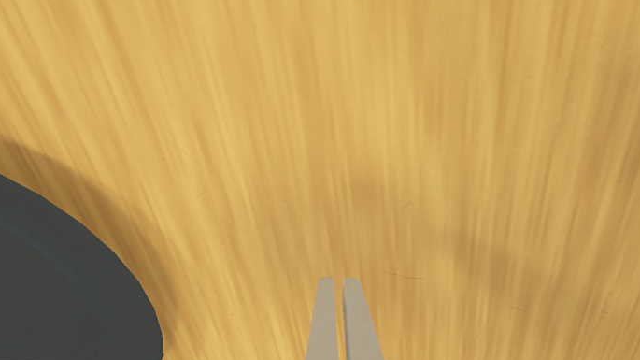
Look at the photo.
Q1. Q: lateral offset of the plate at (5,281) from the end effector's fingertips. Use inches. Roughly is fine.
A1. left 5 in

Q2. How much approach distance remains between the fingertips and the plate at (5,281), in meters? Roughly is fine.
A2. 0.05 m

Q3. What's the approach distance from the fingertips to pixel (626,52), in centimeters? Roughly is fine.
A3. 5 cm

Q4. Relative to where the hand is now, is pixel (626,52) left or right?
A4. right

